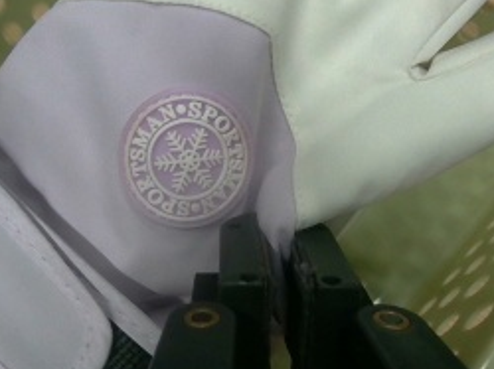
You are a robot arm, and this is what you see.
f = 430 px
Along the camera's viewing axis, the glove at (180, 111) is 98 millimetres out.
The width of the snowflake badge is 29 millimetres.
